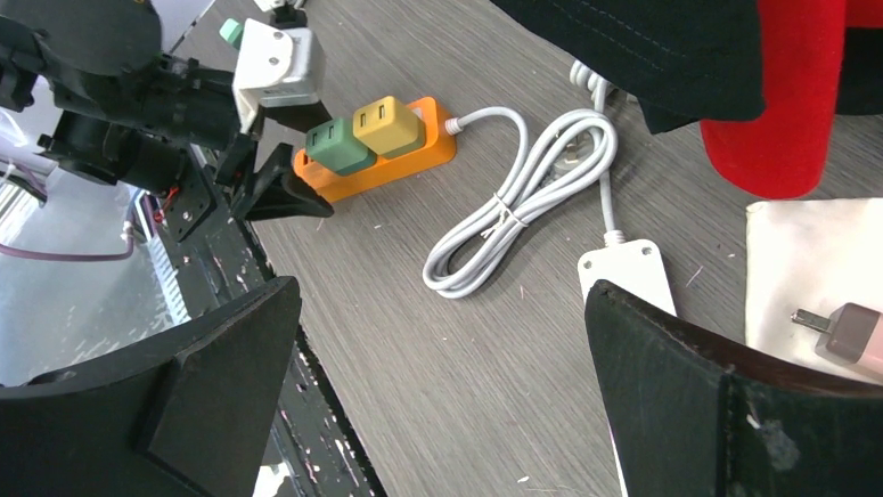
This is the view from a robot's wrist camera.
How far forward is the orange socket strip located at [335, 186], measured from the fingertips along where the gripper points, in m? 0.237 meters
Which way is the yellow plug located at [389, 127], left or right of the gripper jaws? left
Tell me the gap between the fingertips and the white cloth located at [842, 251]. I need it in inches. 9.7 inches
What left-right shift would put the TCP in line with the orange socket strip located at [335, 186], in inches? 3.9 inches to the left
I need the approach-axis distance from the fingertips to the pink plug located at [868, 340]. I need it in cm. 2.4 centimeters
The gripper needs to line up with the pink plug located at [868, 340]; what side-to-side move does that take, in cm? 20.0 centimeters to the right
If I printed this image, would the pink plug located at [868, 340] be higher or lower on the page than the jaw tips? lower
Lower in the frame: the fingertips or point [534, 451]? point [534, 451]
